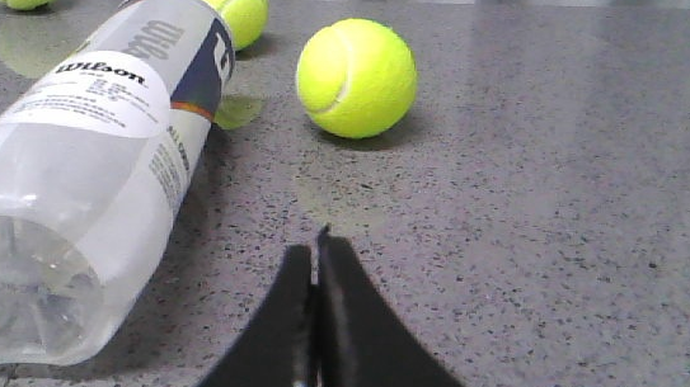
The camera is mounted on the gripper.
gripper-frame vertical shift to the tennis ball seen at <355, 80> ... Down by 2.5 centimetres.
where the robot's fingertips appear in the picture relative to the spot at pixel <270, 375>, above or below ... Above.
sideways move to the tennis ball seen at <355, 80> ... Right by 2.0 centimetres.
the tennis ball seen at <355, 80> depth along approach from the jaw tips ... 21.2 centimetres.
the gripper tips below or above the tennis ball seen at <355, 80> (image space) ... Below.
